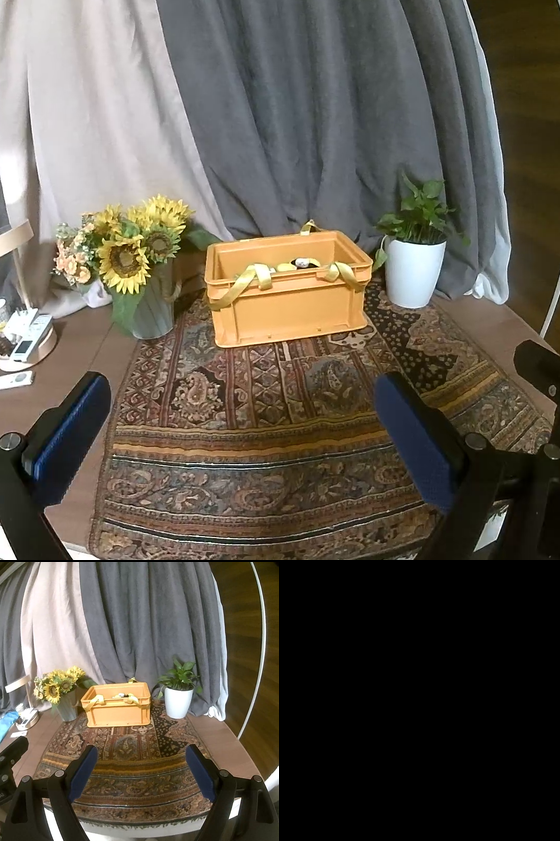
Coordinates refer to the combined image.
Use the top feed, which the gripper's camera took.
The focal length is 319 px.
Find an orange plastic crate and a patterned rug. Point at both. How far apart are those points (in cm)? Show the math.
Orange plastic crate: at (287, 300), depth ≈ 55.7 cm
Patterned rug: at (277, 428), depth ≈ 41.8 cm
Gap across the image ≈ 17.8 cm
Depth gap = 55.7 − 41.8 = 13.9 cm
Total distance = √(gap across the image² + depth gap²) = √(17.8² + 13.9²) = 22.6 cm
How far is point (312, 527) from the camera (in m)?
0.276
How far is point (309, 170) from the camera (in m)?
0.664
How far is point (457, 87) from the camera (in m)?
0.439
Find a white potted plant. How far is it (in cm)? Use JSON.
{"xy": [415, 262], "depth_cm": 57.7}
